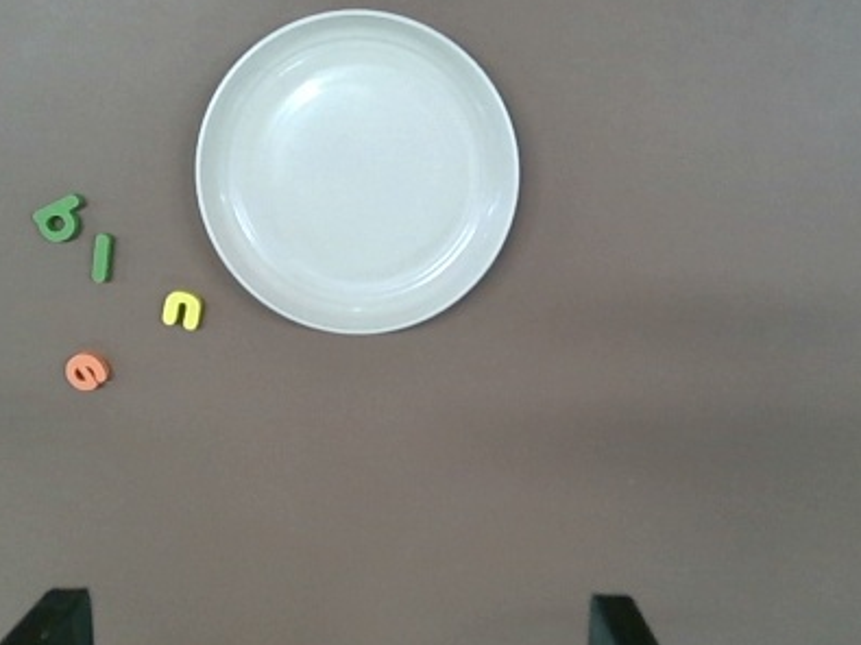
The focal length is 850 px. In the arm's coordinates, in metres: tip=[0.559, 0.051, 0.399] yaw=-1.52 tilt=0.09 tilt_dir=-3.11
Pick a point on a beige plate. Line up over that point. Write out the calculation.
Beige plate: at (356, 171)
Spot straight below the gripper: (382, 272)
Offset right in the picture ≈ -0.016 m
Offset up in the picture ≈ 0.066 m
Picture right, in the arm's axes = (cos(yaw), sin(yaw)) = (cos(-1.52), sin(-1.52)) = (0.051, -0.999)
Picture up, in the arm's axes = (-sin(yaw), cos(yaw)) = (0.999, 0.051)
Move = offset right * picture right + offset up * picture up = -0.016 * (0.051, -0.999) + 0.066 * (0.999, 0.051) = (0.065, 0.019) m
New position = tip + move = (0.559, 0.051) + (0.065, 0.019) = (0.624, 0.070) m
Distance to move = sqrt(0.065^2 + 0.019^2) = 0.068 m
Already lined up (within 0.02 m)? 0.068 >= 0.02, so no
